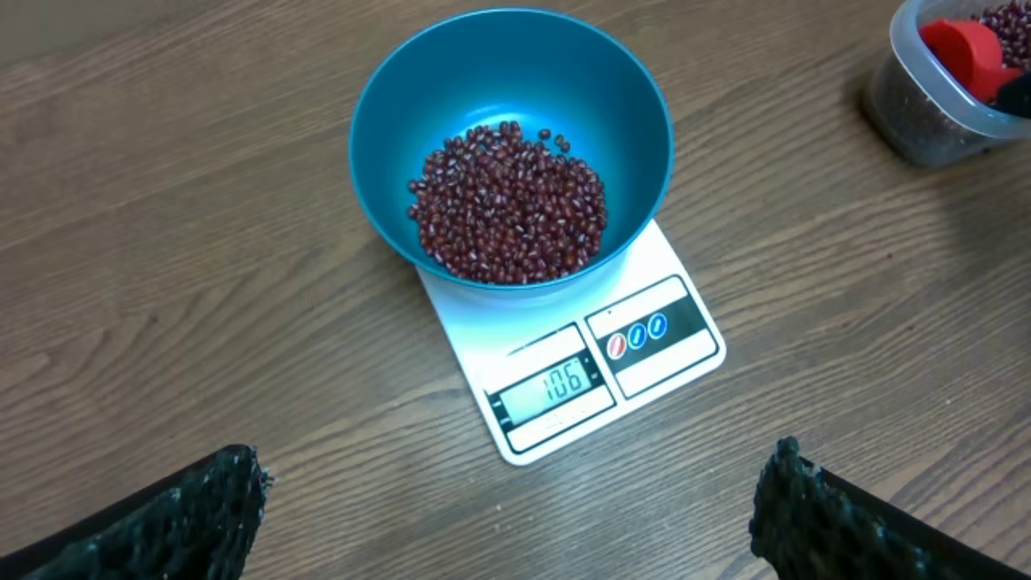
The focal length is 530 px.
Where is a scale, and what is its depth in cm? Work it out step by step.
Pixel: (574, 352)
Endpoints: (465, 372), (682, 267)
Apparent span = sqrt((682 - 465)^2 + (372 - 267)^2) = 241 px
Real span ≈ 15.2 cm
Depth = focal length * real span / apparent span = 530 * 15.2 / 241 = 33.4 cm
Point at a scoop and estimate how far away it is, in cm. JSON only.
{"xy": [960, 41], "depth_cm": 32.6}
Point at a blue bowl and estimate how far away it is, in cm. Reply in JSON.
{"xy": [521, 65], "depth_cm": 32.3}
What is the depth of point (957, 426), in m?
0.322
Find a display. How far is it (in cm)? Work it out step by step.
Pixel: (559, 384)
Endpoints: (506, 410), (585, 371)
Apparent span = sqrt((585 - 506)^2 + (410 - 371)^2) = 88 px
Real span ≈ 5.3 cm
Depth = focal length * real span / apparent span = 530 * 5.3 / 88 = 31.9 cm
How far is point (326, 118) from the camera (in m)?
0.398
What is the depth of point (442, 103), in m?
0.327
